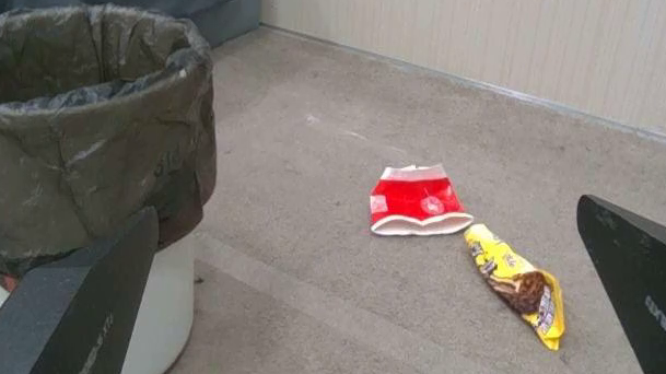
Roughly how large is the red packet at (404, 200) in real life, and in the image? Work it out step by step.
True size: about 15.0 cm
Endpoints: (370, 200), (457, 200)
Size in the image = 457 - 370 = 87 px
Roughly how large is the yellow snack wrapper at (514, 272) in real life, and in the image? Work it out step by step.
True size: about 18.3 cm
Endpoints: (471, 226), (563, 326)
Size in the image = sqrt((563 - 471)^2 + (326 - 226)^2) = 136 px
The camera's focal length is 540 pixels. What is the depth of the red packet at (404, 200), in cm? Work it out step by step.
Distance from the camera = focal length * true size / size in the image = 540 * 15.0 / 87 = 93.1 cm
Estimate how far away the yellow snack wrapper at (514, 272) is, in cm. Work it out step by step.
Distance from the camera = focal length * true size / size in the image = 540 * 18.3 / 136 = 72.7 cm
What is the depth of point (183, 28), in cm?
59.7
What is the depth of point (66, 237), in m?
0.46
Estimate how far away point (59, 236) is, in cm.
45.2
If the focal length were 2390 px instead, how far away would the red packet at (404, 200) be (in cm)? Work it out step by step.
Distance from the camera = focal length * true size / size in the image = 2390 * 15.0 / 87 = 412.1 cm
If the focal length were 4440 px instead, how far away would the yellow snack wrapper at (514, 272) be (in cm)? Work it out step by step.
Distance from the camera = focal length * true size / size in the image = 4440 * 18.3 / 136 = 597.4 cm
